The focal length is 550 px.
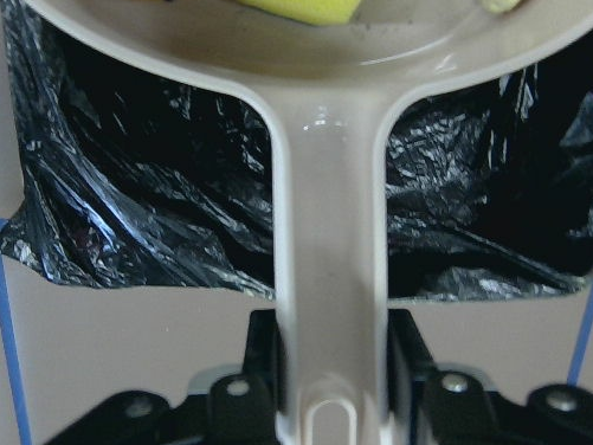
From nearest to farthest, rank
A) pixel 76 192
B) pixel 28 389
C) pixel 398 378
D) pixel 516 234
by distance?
1. pixel 398 378
2. pixel 76 192
3. pixel 516 234
4. pixel 28 389

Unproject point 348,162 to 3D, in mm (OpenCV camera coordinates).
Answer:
(14, -16, 149)

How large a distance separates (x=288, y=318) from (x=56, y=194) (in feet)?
0.689

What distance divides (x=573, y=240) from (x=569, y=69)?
0.097m

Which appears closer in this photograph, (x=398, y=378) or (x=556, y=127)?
(x=398, y=378)

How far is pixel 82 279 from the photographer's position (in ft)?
1.047

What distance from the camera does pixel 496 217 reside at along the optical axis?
1.086ft

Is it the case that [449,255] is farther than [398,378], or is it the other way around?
[449,255]

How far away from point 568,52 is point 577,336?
27.2cm

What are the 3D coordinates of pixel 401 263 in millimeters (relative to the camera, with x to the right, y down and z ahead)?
(64, 25, 338)

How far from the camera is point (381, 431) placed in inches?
5.63

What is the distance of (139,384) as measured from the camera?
0.473m

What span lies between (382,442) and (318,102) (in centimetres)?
9.1

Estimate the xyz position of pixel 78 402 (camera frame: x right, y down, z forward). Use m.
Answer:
(-0.187, 0.155, 0.477)

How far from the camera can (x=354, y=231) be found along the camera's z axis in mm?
148

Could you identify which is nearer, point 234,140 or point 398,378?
point 398,378

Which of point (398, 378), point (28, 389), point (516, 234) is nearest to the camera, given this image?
point (398, 378)

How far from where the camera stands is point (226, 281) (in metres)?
0.329

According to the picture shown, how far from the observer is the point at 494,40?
18.4cm

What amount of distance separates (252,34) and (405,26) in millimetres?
57

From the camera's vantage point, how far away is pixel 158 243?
319mm

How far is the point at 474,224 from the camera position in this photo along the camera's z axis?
334 mm

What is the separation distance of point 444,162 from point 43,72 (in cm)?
23.2
